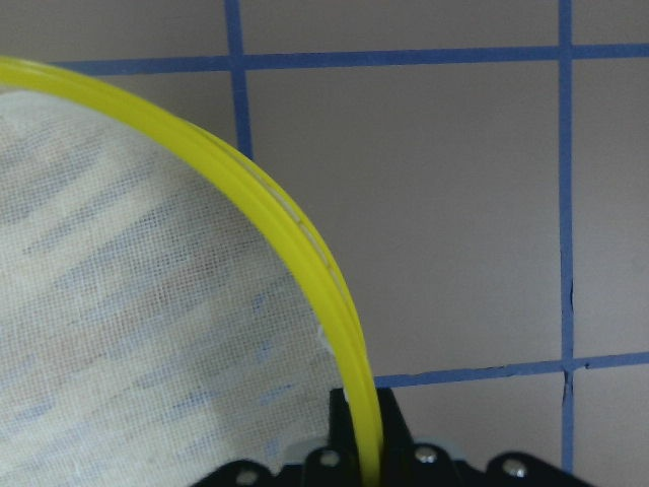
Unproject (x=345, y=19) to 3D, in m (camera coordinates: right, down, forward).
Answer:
(0.010, -0.151, 0.320)

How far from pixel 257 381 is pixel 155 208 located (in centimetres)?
6.5

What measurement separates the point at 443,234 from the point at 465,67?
0.393 ft

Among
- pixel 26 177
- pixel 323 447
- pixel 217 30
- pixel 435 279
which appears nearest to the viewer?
pixel 323 447

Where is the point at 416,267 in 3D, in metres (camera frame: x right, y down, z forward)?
(0.063, 0.020, 0.347)

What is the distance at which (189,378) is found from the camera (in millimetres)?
154

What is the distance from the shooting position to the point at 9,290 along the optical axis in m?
0.149

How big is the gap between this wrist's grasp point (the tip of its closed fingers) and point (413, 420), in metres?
0.226

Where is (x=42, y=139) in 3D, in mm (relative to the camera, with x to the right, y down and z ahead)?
(-86, -30, 139)

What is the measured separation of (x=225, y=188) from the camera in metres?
0.113

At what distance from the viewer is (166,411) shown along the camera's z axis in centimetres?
15.5

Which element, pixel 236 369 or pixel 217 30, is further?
pixel 217 30

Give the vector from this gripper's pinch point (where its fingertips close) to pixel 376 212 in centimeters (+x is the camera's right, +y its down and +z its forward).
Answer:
(2.2, -8.0, 17.9)

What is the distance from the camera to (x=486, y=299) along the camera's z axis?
356 millimetres

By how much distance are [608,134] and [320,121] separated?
215mm

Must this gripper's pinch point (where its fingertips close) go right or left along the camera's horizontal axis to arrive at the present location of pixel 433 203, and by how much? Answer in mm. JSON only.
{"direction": "right", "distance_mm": 64}

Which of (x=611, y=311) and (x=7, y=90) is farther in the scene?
(x=611, y=311)

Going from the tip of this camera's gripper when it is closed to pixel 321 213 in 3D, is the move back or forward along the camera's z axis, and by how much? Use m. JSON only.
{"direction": "forward", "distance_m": 0.176}

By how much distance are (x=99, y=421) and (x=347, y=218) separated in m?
0.217

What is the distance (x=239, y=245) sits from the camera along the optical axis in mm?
146

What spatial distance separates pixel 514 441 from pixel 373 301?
16.5cm

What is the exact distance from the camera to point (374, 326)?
1.151ft

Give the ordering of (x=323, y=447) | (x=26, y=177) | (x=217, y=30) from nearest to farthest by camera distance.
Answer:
(x=323, y=447) → (x=26, y=177) → (x=217, y=30)

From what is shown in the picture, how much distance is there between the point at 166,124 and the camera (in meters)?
0.112

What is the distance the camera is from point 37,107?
134 mm

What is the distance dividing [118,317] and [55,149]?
55 mm
